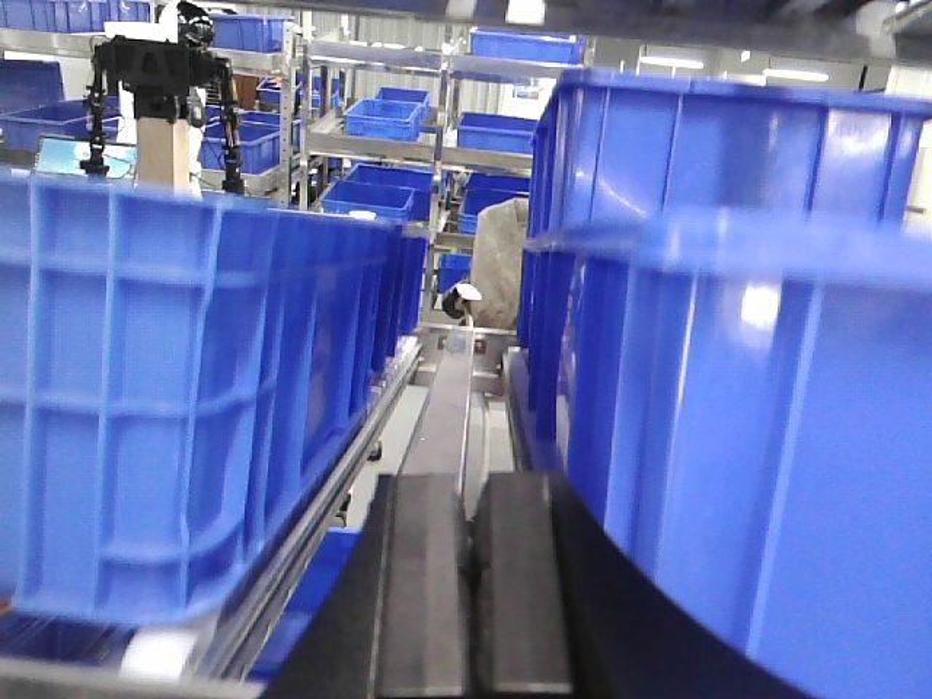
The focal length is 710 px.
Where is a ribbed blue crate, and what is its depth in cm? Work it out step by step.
Position in the image: (190, 393)
Opposite edges: (169, 624), (213, 194)
Size in pixels = √((213 − 169)² + (624 − 194)²) = 432 px
True size ≈ 16.1 cm
Distance from the camera = focal length × true size / size in pixels = 710 × 16.1 / 432 = 26.5 cm
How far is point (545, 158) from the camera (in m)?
0.82
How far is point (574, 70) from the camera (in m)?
0.62
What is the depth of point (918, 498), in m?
0.21
